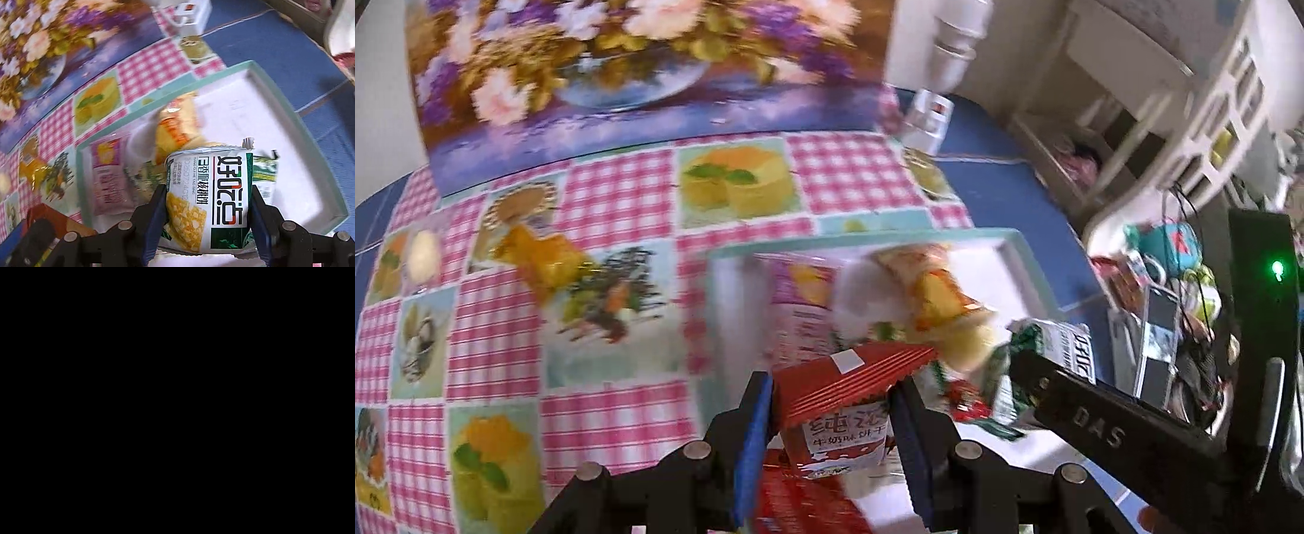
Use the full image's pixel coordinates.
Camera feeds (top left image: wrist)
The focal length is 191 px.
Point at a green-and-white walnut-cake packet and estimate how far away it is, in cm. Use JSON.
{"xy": [211, 199], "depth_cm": 10.3}
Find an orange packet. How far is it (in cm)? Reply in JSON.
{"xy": [175, 130], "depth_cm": 18.8}
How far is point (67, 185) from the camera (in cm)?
25.8
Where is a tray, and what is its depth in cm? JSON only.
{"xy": [263, 118], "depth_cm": 23.6}
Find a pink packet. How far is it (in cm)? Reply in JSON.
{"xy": [108, 177], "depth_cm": 20.2}
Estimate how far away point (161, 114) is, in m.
0.209
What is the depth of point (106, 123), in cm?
28.7
